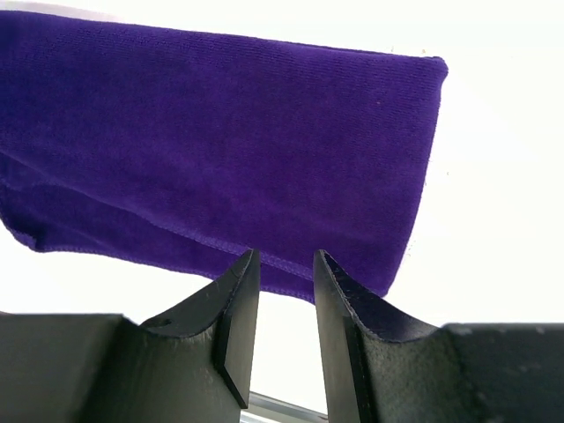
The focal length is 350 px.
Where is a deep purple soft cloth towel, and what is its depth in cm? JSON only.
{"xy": [169, 149], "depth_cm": 20.7}
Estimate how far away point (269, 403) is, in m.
0.28
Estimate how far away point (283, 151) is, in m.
0.20
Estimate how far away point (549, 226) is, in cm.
19.9
